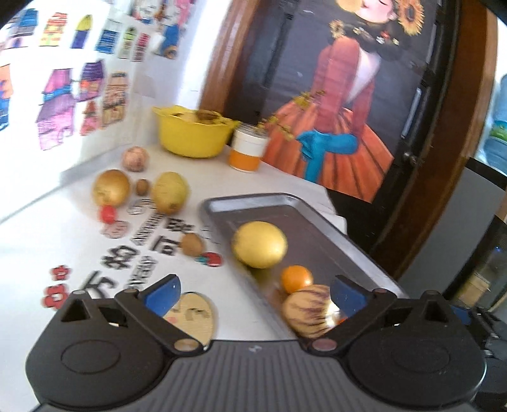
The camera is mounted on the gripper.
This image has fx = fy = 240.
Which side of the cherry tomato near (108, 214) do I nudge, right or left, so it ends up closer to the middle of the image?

left

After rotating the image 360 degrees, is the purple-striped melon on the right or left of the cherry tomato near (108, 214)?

right

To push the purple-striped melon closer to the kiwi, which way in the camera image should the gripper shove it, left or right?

left

